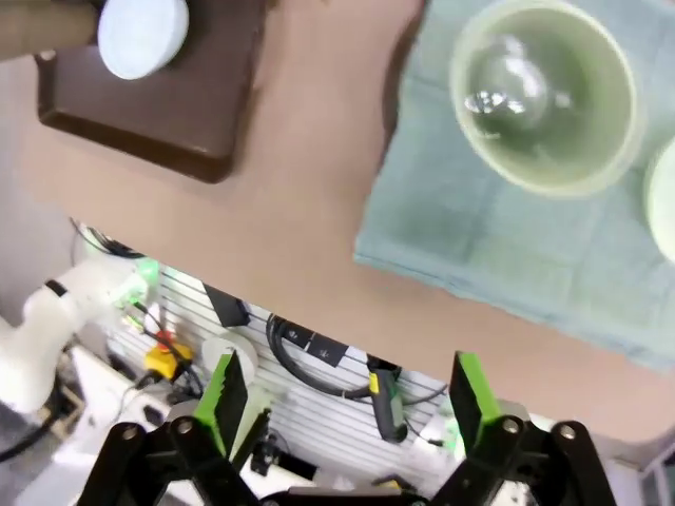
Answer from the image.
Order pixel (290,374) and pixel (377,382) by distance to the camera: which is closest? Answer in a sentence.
When pixel (290,374) and pixel (377,382) are compared by distance to the camera, the closer is pixel (377,382).
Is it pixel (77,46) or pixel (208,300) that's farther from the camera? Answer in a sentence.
Seen from the camera, of pixel (77,46) and pixel (208,300) the further one is pixel (208,300).
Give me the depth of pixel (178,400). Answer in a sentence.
The camera is separated from pixel (178,400) by 30.4 inches.
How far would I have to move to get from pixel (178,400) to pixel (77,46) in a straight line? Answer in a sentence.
distance from pixel (178,400) to pixel (77,46) is roughly 28.6 inches
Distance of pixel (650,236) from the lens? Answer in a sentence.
Looking through the camera, pixel (650,236) is about 10.8 inches away.
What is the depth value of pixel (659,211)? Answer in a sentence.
The camera is separated from pixel (659,211) by 8.9 inches.
